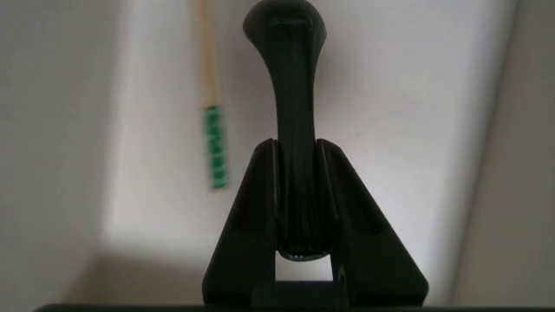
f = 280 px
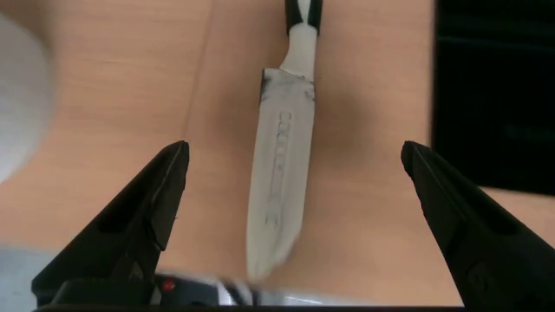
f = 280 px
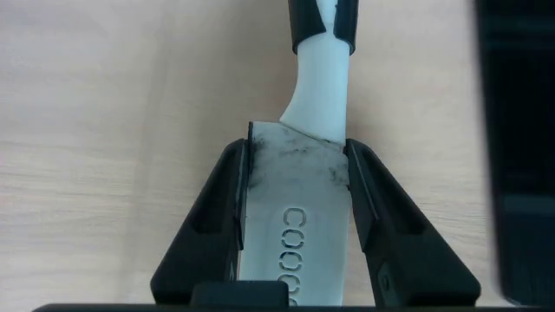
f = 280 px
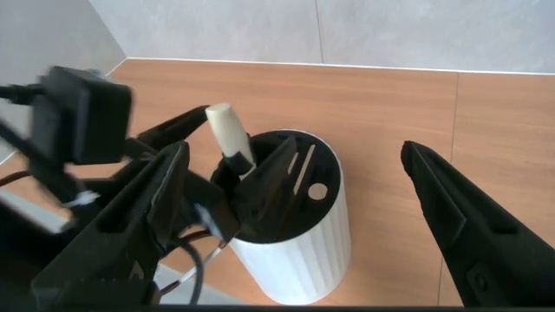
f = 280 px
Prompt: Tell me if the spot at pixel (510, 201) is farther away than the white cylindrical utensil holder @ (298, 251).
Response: Yes

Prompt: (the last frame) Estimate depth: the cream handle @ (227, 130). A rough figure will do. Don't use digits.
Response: Twenty-four centimetres

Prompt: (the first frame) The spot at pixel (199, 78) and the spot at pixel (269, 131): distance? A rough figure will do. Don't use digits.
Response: Eight centimetres

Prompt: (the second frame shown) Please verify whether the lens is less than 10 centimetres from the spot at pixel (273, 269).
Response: No

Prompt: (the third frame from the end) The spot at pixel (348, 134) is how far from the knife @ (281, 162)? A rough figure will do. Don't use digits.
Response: Six centimetres

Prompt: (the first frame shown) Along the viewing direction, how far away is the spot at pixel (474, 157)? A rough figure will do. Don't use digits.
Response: Twenty-four centimetres

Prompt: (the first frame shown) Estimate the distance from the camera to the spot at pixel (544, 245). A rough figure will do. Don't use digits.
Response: Seventeen centimetres

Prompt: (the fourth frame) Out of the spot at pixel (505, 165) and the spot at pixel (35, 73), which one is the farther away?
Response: The spot at pixel (35, 73)

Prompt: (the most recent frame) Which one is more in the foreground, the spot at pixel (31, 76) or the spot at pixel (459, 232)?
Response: The spot at pixel (459, 232)

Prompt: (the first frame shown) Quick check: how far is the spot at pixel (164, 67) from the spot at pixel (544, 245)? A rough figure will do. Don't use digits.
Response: Thirty-one centimetres

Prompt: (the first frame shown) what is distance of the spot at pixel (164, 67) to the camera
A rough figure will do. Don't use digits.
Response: Twenty-six centimetres

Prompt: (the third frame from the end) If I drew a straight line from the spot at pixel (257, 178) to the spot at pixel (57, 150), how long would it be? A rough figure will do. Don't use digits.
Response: Seventeen centimetres

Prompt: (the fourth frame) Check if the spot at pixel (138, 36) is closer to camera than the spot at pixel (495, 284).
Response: No

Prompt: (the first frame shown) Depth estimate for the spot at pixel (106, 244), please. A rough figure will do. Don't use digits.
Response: Twenty-nine centimetres

